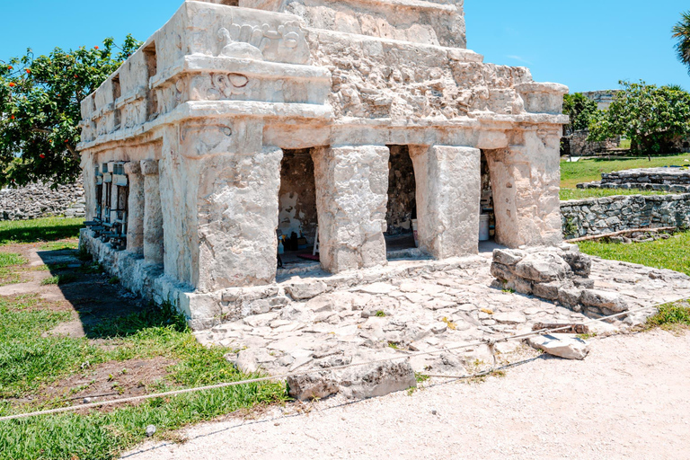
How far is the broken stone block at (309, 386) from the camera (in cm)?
406.6
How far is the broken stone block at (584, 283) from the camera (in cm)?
649.6
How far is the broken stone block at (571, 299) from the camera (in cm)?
609.0
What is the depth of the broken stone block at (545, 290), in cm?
631.6
